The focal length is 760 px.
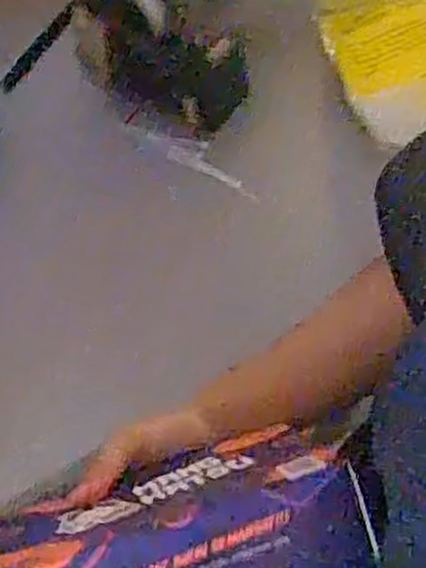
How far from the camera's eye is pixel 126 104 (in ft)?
2.147

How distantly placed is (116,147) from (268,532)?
392mm

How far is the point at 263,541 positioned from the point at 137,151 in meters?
0.386

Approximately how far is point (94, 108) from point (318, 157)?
7.93 inches

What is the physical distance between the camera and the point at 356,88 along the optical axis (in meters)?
0.643

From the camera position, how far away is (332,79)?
2.137 feet

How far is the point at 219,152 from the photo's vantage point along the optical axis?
25.89 inches

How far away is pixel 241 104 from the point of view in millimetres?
653

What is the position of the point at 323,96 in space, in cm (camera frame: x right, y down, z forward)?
(9.7, -16.4, 64.7)

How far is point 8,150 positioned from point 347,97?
0.972 feet

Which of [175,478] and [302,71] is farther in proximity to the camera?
[302,71]

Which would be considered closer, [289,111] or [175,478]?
[175,478]

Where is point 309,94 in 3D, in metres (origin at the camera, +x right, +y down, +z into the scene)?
(0.085, -0.167, 0.651)

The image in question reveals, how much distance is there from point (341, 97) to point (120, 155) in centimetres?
19.9

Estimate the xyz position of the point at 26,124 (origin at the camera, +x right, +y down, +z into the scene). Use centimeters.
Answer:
(-16.0, -13.8, 64.9)

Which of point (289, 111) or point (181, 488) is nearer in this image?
point (181, 488)

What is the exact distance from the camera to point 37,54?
666mm

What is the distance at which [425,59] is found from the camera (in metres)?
0.634

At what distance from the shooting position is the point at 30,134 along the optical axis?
2.125ft

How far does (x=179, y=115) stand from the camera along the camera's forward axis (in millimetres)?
651

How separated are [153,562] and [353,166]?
1.322ft
